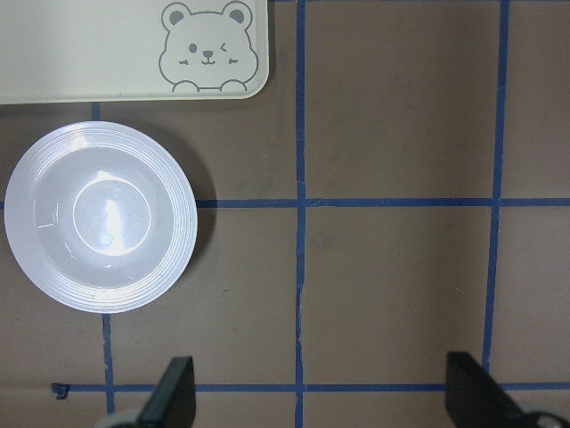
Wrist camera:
Query: How far is the surface at (367, 111) from me, looking through this camera?
Result: 48.7 cm
Query: Find the distance between the surface at (152, 359) and the camera.
Result: 52.3 cm
Query: In this picture, how far from the camera is the surface at (52, 77)?
Result: 47.9 cm
Query: Can you estimate how far the surface at (152, 359) is from the surface at (464, 159)?
Result: 45.9 cm
